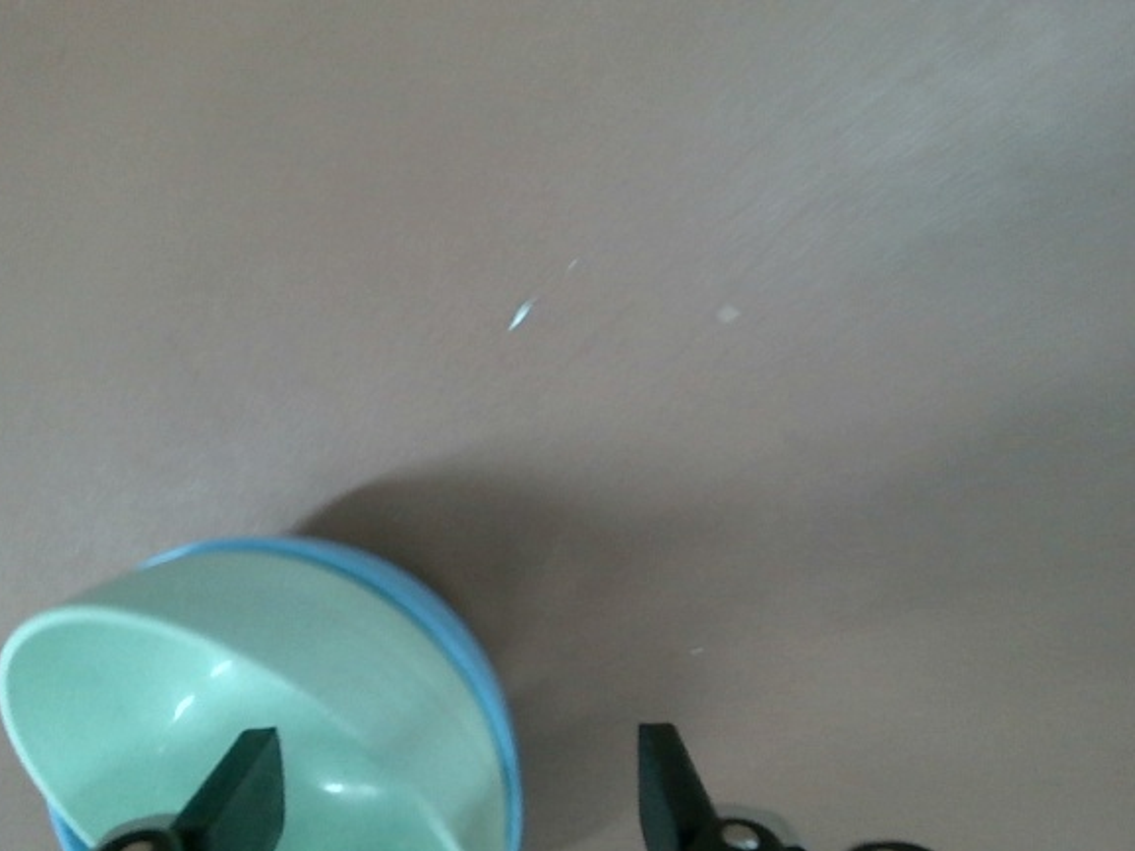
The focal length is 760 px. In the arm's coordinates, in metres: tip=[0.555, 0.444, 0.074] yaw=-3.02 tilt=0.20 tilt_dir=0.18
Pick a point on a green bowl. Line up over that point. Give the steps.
Green bowl: at (136, 679)
Where the gripper would land: (477, 719)
Error right in the picture: about -0.100 m
Error up in the picture: about -0.002 m
Picture right, in the arm's axes = (cos(yaw), sin(yaw)) = (cos(-3.02), sin(-3.02)) = (-0.993, -0.121)
Picture up, in the arm's axes = (-sin(yaw), cos(yaw)) = (0.121, -0.993)
Move = error right * picture right + error up * picture up = -0.100 * (-0.993, -0.121) + (-0.002) * (0.121, -0.993) = (0.099, 0.014) m
Goal = tip + move = (0.555, 0.444) + (0.099, 0.014) = (0.654, 0.458) m
Length of the move = sqrt(0.099^2 + 0.014^2) = 0.100 m
Lined up already (within 0.02 m)? 0.100 >= 0.02, so no
